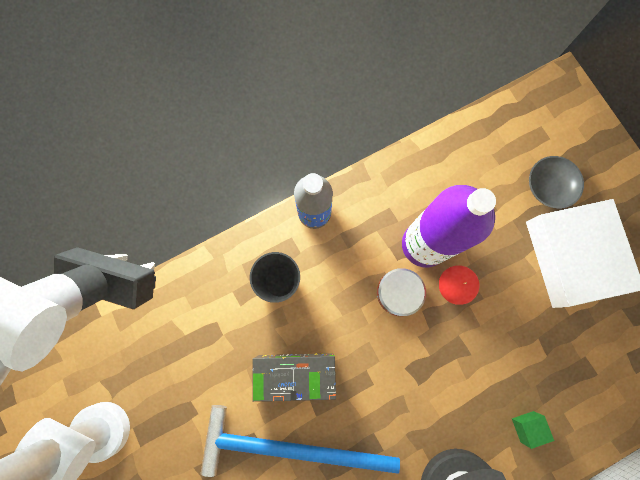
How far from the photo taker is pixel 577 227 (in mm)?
798

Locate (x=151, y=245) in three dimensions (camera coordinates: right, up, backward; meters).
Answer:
(-0.664, -0.022, -1.781)

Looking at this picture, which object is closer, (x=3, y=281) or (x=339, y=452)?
(x=3, y=281)

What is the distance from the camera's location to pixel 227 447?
765 mm

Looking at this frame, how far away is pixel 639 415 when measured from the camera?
79.6 centimetres

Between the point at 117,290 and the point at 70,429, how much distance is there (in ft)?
0.879

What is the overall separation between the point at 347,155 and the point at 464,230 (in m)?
1.303

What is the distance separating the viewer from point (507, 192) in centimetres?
87.0

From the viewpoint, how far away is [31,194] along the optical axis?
1.820 m

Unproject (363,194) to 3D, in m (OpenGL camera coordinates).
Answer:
(0.084, 0.088, -0.870)

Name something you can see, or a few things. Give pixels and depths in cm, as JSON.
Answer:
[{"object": "bottle", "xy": [450, 225], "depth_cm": 59.7}, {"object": "cup", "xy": [274, 277], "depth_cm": 83.7}]

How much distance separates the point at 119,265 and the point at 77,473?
1.085 feet

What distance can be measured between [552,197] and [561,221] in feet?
0.269

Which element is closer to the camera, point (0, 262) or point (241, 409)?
point (241, 409)

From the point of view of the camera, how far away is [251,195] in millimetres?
1818

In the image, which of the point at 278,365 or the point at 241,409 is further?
the point at 241,409

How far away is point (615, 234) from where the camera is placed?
79.6 cm

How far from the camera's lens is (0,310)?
0.421m
